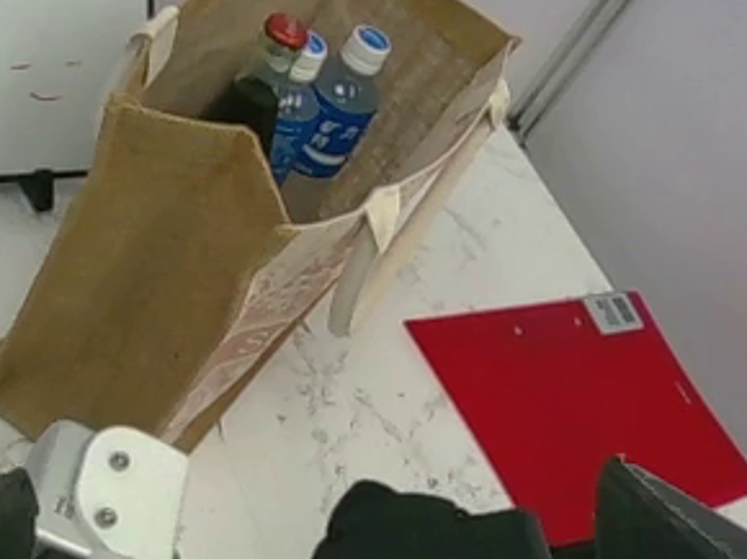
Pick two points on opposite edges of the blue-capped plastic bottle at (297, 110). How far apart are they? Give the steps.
True size ~ 10.4 cm
Edges: (287, 175), (309, 35)
Size in pixels = sqrt((309 - 287)**2 + (175 - 35)**2) = 142 px
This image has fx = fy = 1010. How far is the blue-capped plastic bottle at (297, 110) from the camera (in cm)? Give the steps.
Distance = focal length * true size / size in pixels = 1010 * 10.4 / 142 = 74.0 cm
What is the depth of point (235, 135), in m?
0.50
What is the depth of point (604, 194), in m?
1.15
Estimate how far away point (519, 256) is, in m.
1.01
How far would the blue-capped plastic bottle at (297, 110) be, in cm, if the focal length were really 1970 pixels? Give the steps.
Distance = focal length * true size / size in pixels = 1970 * 10.4 / 142 = 144.3 cm
